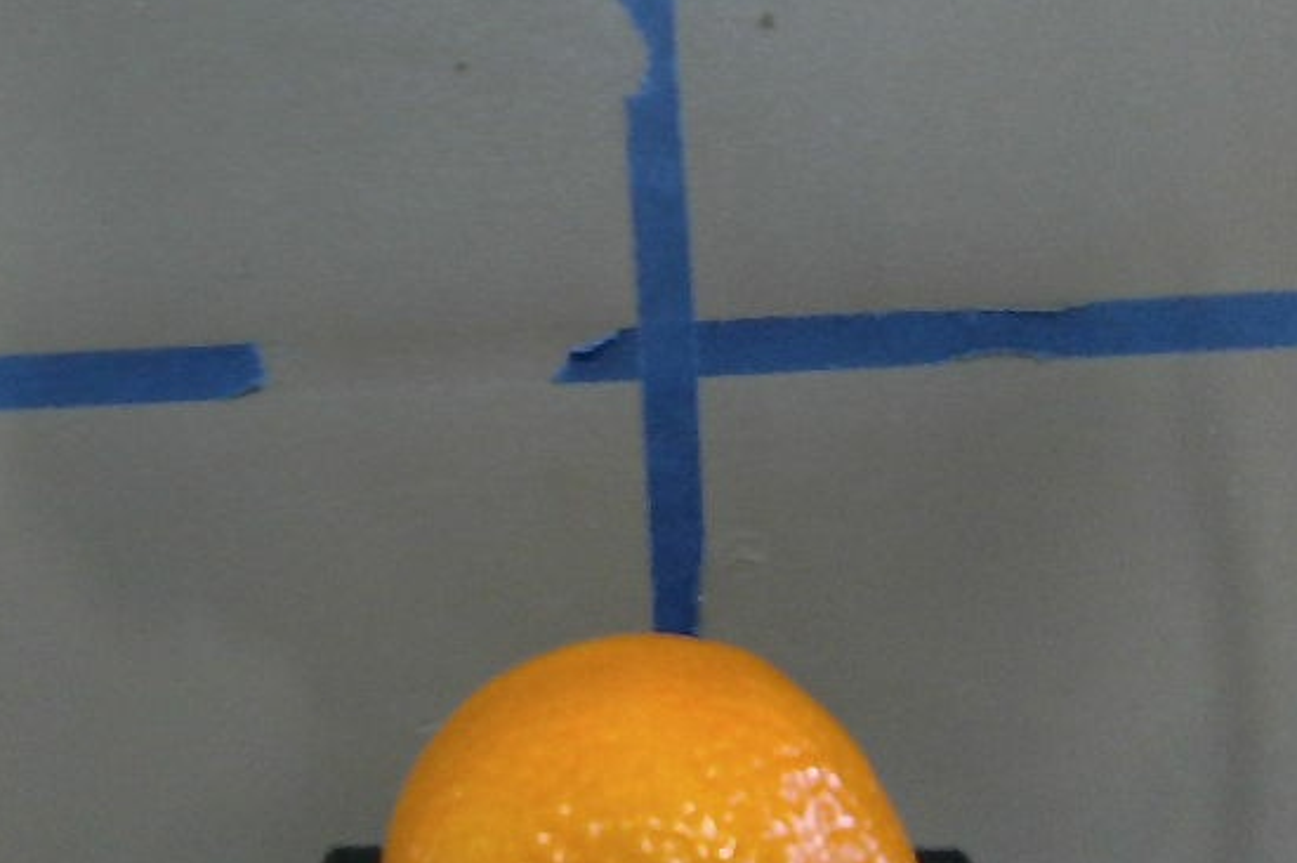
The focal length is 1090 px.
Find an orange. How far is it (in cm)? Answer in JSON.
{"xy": [623, 750], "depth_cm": 13.2}
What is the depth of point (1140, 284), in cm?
18.9
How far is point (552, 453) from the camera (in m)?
0.19
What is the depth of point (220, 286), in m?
0.19
